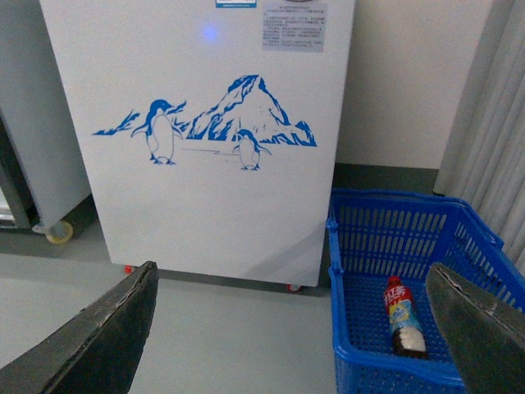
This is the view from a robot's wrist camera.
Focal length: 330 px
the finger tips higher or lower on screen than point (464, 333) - higher
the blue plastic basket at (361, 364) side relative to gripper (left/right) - right
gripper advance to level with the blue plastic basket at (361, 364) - 20.4 cm
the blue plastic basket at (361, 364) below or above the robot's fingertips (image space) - below
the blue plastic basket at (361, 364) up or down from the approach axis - down
